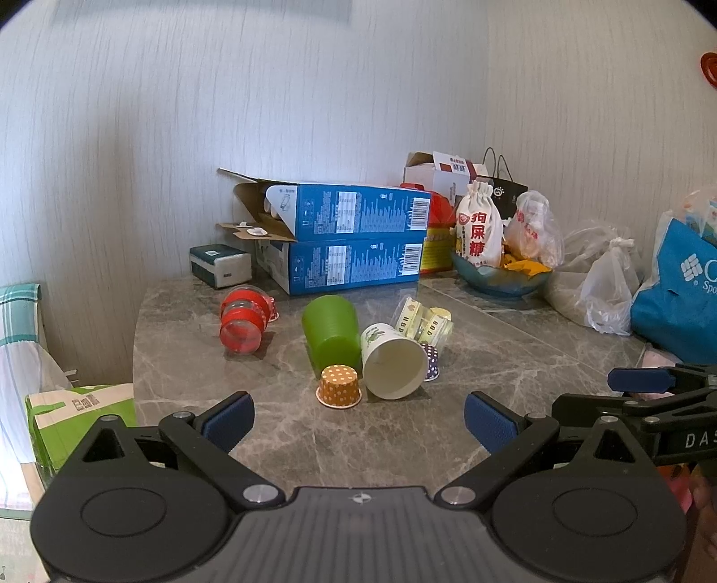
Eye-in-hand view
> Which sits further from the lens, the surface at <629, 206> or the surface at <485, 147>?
I'd go with the surface at <485, 147>.
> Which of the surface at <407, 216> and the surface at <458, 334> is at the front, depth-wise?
The surface at <458, 334> is closer to the camera.
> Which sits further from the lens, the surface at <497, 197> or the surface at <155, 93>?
The surface at <497, 197> is further away.
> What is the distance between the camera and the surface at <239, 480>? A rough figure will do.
It's about 63 millimetres away.
